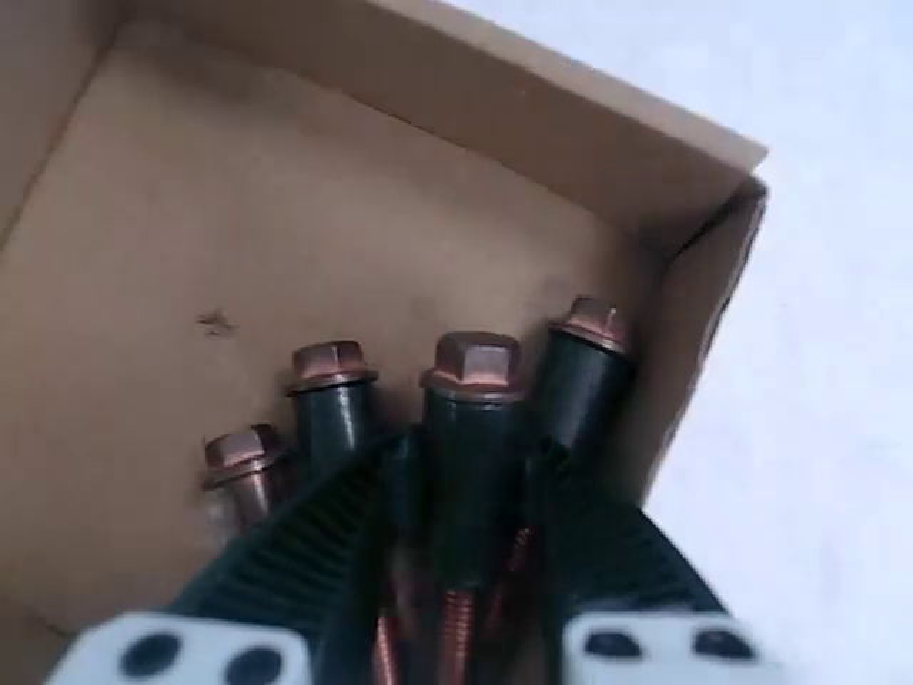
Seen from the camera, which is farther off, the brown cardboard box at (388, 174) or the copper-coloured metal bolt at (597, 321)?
The brown cardboard box

